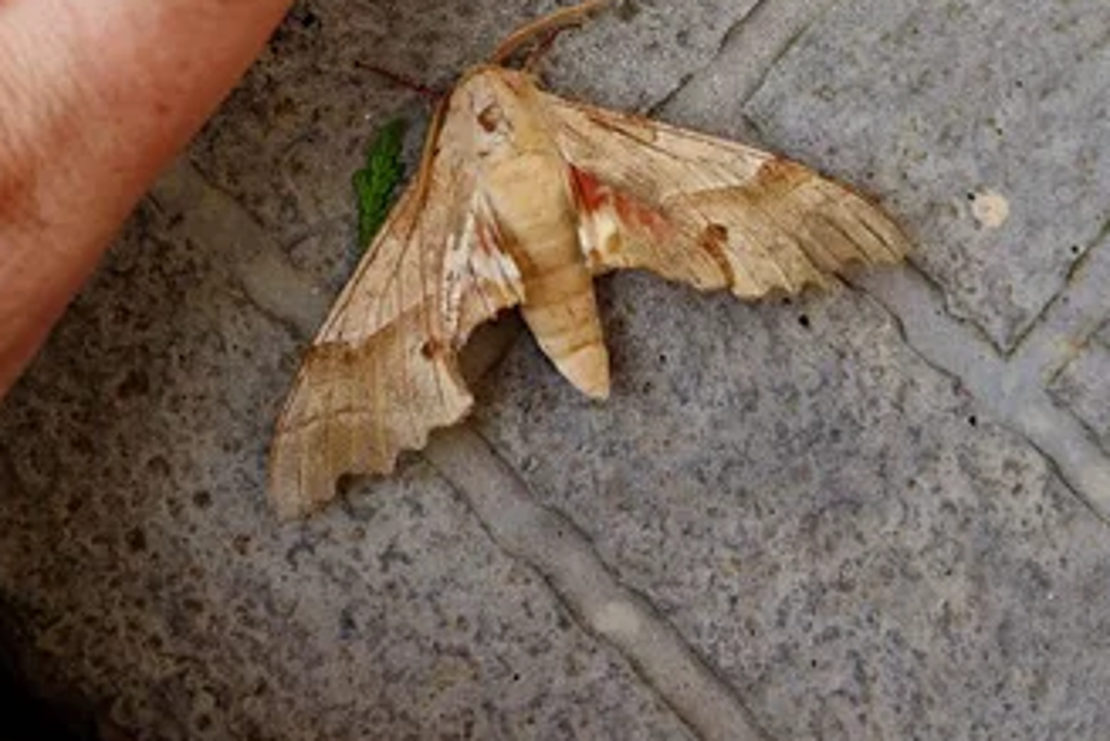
Query: Find the depth of the moth at column 543, row 258. Give it in cm.
Result: 30.1 centimetres
